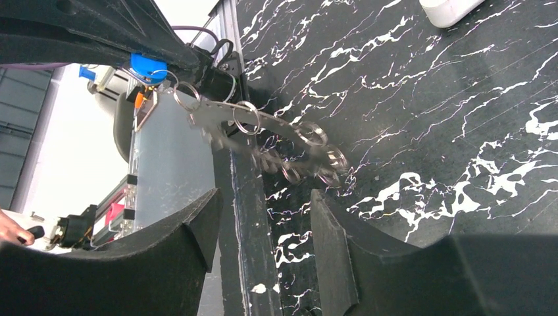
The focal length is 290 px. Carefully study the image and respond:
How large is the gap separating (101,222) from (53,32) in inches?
36.42

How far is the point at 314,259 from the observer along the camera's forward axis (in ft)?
1.145

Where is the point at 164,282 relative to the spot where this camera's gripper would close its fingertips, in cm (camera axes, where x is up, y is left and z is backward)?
(-1.4, 2.1, 7.7)

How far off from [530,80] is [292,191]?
0.278 meters

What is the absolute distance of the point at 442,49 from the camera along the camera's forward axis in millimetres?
304

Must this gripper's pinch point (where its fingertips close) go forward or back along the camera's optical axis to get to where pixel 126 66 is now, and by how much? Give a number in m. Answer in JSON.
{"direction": "forward", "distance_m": 0.045}

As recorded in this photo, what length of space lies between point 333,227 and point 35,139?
2.498m

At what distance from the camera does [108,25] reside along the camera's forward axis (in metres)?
0.170

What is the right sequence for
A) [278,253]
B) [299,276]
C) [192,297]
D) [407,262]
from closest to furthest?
1. [407,262]
2. [192,297]
3. [299,276]
4. [278,253]

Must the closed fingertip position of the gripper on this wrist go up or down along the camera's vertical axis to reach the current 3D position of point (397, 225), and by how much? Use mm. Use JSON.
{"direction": "down", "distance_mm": 48}

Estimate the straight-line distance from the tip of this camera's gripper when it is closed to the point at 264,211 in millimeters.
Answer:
292

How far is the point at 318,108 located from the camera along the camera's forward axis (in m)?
0.408

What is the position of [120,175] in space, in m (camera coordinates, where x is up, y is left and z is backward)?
(-0.050, 0.548, -0.978)

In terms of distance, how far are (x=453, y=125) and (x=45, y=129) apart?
2476 mm

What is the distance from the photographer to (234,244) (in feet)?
1.502

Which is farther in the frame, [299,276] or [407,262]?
[299,276]

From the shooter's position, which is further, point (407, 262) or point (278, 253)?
point (278, 253)

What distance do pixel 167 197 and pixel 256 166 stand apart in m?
0.310

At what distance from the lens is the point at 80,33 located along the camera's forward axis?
16.8cm

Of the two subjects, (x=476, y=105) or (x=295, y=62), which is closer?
(x=476, y=105)

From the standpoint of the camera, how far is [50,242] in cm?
89.5

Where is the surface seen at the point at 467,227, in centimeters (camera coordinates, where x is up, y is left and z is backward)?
(-5.8, -16.5, -24.8)

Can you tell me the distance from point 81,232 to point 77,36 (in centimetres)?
97.2

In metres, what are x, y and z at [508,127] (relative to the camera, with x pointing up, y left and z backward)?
(0.029, -0.199, -0.246)

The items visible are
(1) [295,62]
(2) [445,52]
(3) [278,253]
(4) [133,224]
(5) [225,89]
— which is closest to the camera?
(2) [445,52]

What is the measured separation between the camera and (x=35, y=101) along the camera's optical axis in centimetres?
198.4

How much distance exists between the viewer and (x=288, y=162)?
1.375 ft
